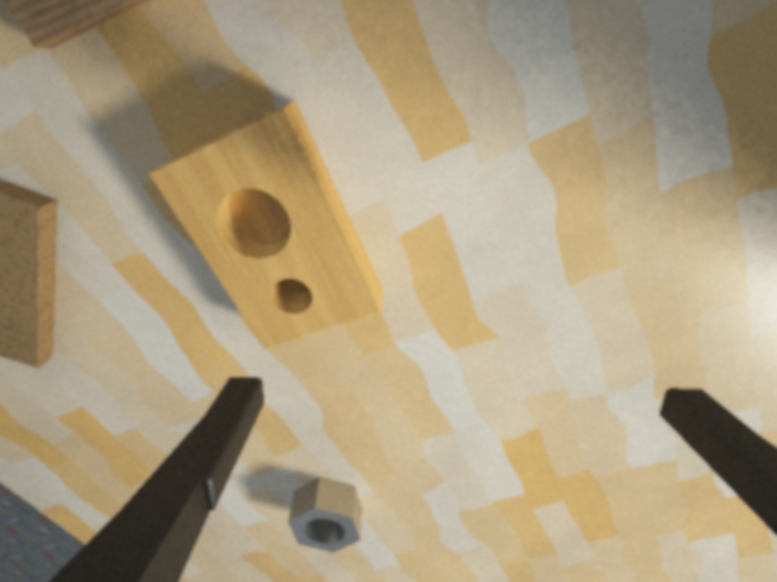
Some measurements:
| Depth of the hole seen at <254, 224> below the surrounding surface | 1.3 centimetres |
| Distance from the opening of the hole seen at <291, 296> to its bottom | 1.8 centimetres |
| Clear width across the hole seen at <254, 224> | 2.8 centimetres |
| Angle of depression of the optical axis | 60 deg |
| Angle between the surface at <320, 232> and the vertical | 90 deg |
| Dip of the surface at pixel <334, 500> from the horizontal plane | 90 deg |
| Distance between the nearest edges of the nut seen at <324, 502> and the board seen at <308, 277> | 11.0 centimetres |
